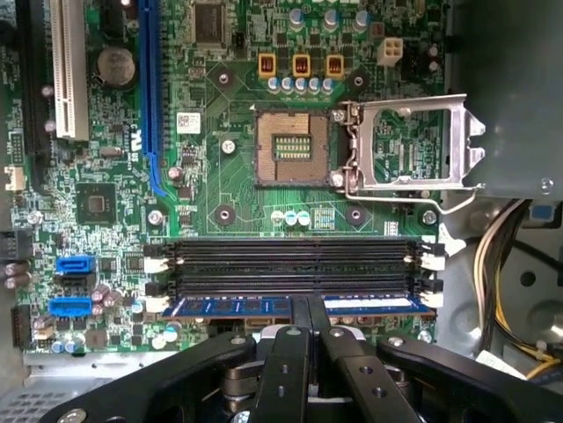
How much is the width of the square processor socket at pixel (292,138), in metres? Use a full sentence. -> The square processor socket at pixel (292,138) measures 0.040 m across.
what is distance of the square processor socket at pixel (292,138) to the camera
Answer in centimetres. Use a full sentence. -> The range from the camera to the square processor socket at pixel (292,138) is 19.4 cm.
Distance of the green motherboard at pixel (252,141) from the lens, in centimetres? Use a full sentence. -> Along the camera's viewing axis, the green motherboard at pixel (252,141) is 19.4 cm out.
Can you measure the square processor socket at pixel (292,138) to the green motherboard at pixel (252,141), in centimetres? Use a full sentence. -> The straight-line distance between the square processor socket at pixel (292,138) and the green motherboard at pixel (252,141) is 2.2 cm.
